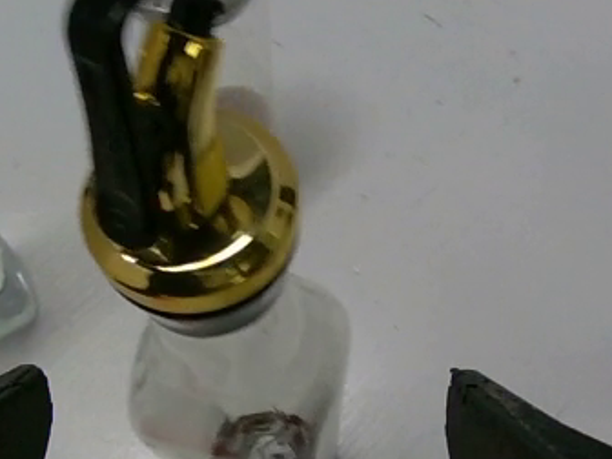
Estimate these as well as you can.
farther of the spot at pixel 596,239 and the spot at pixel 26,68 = spot at pixel 26,68
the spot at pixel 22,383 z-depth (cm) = 13
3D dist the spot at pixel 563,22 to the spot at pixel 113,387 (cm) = 36
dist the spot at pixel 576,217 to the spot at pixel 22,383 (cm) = 35
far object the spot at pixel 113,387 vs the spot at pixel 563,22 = spot at pixel 563,22
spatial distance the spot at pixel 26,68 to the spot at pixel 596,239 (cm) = 37
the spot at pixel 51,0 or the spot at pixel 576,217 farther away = spot at pixel 51,0
